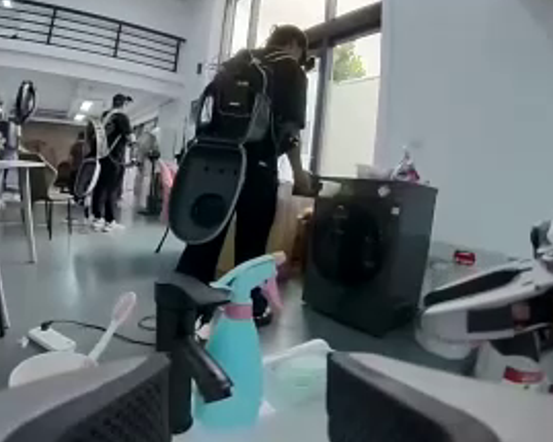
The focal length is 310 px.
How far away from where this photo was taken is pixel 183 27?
5.594m

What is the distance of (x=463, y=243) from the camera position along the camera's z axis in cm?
209.6

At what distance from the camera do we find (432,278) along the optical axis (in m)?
1.580

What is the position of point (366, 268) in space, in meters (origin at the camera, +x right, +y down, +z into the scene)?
(0.501, 0.263, 1.693)

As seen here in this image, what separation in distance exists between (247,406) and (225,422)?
32 mm

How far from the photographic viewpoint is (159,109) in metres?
6.145

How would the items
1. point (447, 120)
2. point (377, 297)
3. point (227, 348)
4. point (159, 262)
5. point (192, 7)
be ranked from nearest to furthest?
1. point (227, 348)
2. point (377, 297)
3. point (447, 120)
4. point (159, 262)
5. point (192, 7)

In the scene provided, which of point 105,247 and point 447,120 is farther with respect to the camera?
point 105,247

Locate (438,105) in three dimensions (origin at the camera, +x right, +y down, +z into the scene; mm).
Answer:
(1267, -872, 2187)

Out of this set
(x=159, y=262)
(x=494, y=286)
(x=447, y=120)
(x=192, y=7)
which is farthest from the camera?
(x=192, y=7)

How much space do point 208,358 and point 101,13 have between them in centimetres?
664.2

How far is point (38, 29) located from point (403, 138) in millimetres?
6110

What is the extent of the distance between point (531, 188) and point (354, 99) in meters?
2.015

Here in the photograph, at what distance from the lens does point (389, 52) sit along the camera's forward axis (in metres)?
2.464

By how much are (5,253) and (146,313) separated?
1.478 metres

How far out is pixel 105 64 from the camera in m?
4.759

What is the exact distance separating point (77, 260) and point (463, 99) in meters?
3.164

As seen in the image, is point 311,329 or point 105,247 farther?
point 105,247

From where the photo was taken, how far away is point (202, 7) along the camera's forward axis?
204.64 inches

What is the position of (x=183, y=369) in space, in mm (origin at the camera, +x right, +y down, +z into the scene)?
(-92, 153, 293)

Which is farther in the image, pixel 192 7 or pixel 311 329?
pixel 192 7

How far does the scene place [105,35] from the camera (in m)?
4.731

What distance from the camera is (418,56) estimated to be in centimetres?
226.7
